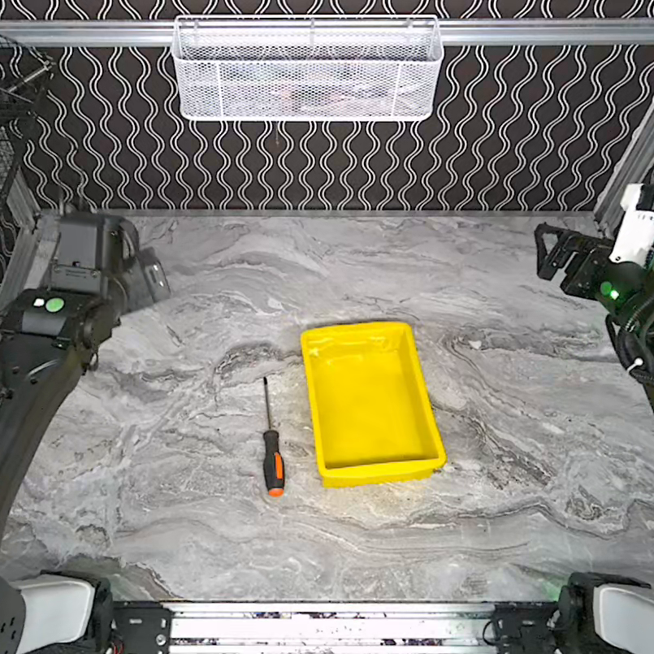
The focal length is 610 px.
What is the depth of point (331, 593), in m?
0.796
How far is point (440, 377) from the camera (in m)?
0.998
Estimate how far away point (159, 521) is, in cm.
85.9
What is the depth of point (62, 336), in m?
0.524
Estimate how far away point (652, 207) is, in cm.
64.5
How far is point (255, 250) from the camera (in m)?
1.187
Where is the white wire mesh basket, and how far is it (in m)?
(327, 69), 0.616 m
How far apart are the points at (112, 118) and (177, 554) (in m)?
0.745
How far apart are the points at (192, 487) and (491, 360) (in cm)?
52.7
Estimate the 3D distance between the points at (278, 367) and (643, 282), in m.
0.568
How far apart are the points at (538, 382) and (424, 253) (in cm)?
31.7
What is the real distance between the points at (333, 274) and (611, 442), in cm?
52.8
